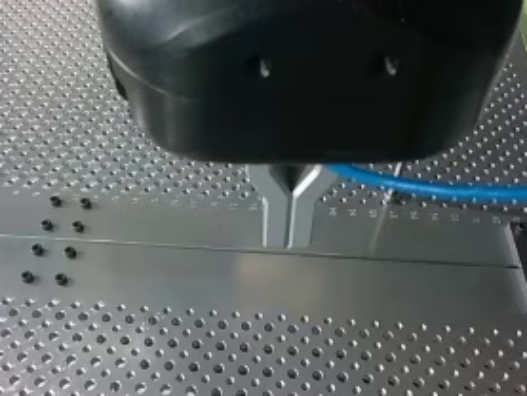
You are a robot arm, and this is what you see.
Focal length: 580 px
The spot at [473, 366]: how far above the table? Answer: It's 0 millimetres up.
